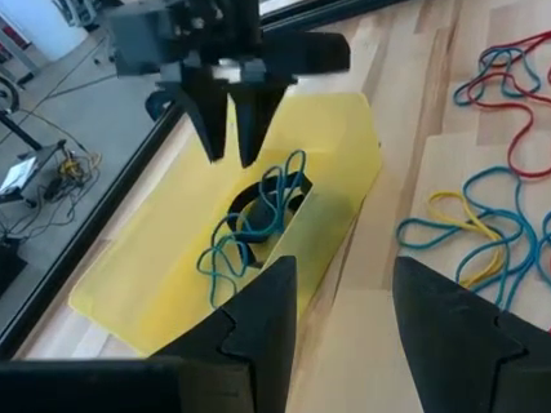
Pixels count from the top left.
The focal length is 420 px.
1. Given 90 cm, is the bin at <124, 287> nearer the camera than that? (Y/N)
Y.
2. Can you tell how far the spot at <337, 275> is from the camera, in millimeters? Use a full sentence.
The camera sees the spot at <337, 275> at a depth of 321 mm.
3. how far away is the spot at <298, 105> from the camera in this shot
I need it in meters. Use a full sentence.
From the lens, the spot at <298, 105> is about 0.398 m away.
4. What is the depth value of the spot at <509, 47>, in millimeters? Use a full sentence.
The spot at <509, 47> is at a depth of 387 mm.
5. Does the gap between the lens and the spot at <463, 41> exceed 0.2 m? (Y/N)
Y.
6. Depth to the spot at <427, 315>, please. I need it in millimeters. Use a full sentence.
From where the picture was taken, the spot at <427, 315> is about 81 mm away.
